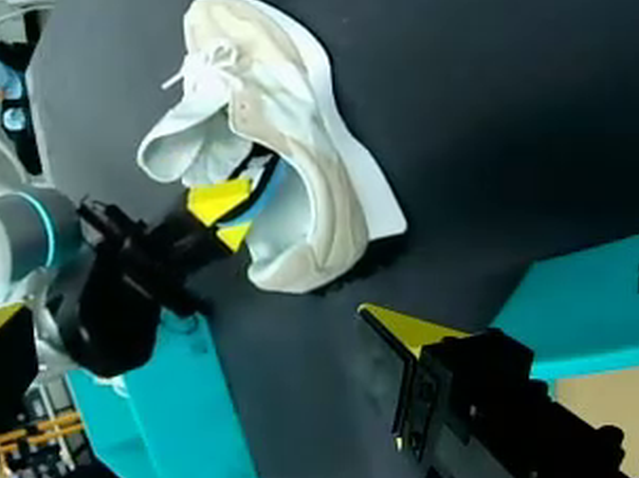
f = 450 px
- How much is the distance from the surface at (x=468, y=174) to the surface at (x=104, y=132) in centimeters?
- Approx. 61.8 cm.
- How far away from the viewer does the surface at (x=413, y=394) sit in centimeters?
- Approx. 8.3 cm.
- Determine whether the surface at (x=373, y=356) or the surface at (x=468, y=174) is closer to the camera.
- The surface at (x=373, y=356).
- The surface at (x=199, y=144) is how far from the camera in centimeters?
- Approx. 32.4 cm.
